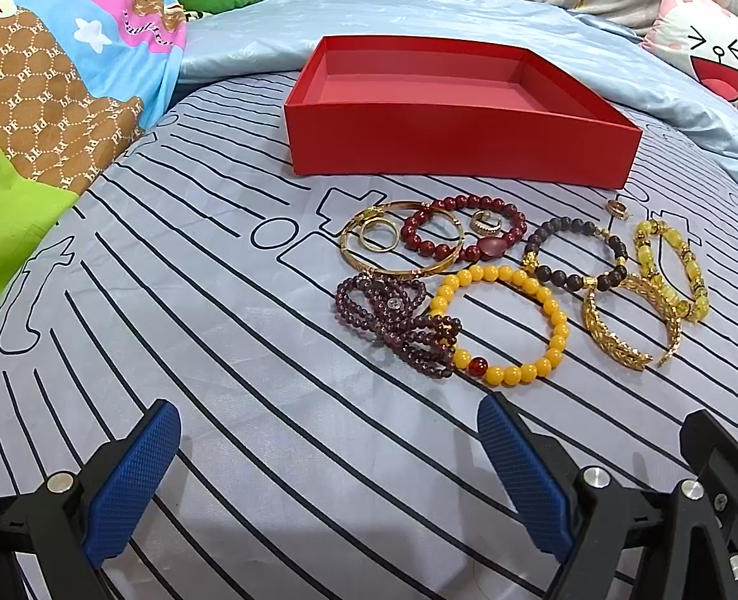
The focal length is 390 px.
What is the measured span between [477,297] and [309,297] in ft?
0.250

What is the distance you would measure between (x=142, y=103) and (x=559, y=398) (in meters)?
0.445

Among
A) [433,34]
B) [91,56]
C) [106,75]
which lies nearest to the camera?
[91,56]

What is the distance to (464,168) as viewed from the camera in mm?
232

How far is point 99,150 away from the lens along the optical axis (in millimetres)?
276

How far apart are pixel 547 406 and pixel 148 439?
0.138 m

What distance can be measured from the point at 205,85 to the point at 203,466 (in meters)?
0.454

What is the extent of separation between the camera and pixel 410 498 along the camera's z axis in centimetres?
11.6

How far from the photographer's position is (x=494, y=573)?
97 millimetres

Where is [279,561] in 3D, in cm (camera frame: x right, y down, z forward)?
(-2.5, 8.2, 10.0)

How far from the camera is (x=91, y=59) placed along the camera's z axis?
295 millimetres

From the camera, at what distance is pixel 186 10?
2.192ft

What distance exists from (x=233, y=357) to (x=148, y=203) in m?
0.146

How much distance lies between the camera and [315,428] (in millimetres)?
132

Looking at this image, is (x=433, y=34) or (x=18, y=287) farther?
(x=433, y=34)

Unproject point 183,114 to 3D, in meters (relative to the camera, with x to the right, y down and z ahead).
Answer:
(-0.184, -0.189, 0.329)

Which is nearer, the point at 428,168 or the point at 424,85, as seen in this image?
the point at 428,168

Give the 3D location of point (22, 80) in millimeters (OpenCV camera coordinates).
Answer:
(-328, -215, 216)

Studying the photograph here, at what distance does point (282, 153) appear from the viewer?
0.263 metres

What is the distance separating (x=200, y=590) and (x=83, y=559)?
68 mm

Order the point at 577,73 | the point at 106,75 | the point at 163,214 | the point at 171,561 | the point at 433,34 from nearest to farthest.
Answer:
the point at 171,561 → the point at 163,214 → the point at 106,75 → the point at 577,73 → the point at 433,34

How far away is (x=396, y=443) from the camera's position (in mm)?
129
